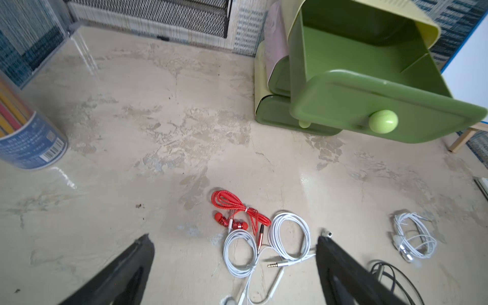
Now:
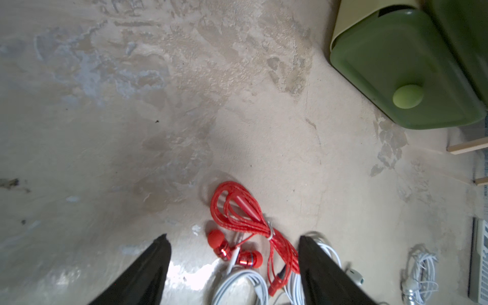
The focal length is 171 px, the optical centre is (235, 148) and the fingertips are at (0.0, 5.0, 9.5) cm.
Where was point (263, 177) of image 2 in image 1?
[238, 185]
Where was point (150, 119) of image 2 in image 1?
[180, 173]
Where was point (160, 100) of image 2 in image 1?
[183, 165]
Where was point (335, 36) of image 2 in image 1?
[255, 112]
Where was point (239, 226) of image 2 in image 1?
[226, 207]
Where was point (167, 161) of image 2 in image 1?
[189, 187]
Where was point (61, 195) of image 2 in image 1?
[154, 207]
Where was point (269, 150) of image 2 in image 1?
[238, 172]
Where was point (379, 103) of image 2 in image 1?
[302, 130]
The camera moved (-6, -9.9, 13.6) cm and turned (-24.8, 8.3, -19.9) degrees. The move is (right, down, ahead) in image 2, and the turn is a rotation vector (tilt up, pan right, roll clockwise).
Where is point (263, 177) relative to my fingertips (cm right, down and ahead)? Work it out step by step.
Same point in image 1: (238, 185)
Lens distortion: small
With the camera's turn undone = (238, 185) rotated by (24.8, -8.3, 19.9) degrees = (213, 106)
Parallax in y = 106 − 177 = -71 px
Pixels from centre = 106 − 148 = -42 px
Depth = (focal length × move down − pixels from centre × move ahead) ÷ parallax = (171 × (-9.9) − (-42) × 13.6) ÷ (-71) = (-1692.9 − (-571.2)) ÷ (-71) = -1121.7 ÷ (-71) = 15.8 cm
Right of the camera ≈ 2.6 cm
Down from the camera ≈ 2.5 cm
Offset = (right, down, depth) − fingertips = (2.6, 2.5, 15.8) − (0.0, 5.0, 9.5) = (2.6, -2.5, 6.3) cm
Between the fingers? no
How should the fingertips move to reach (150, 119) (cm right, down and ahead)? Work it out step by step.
Same point in image 1: (180, 173)
Lens distortion: small, but non-square pixels can throw off triangulation
Estimated depth ≈ 11.4 cm
Right of the camera = (x − centre x) × depth ÷ focal length = (150 − 235) × 11.4 ÷ 171 = -5.7 cm
Down from the camera = (y − centre y) × depth ÷ focal length = (119 − 148) × 11.4 ÷ 171 = -1.9 cm
Offset = (right, down, depth) − fingertips = (-5.7, -1.9, 11.4) − (0.0, 5.0, 9.5) = (-5.7, -6.9, 1.9) cm
Between the fingers? no
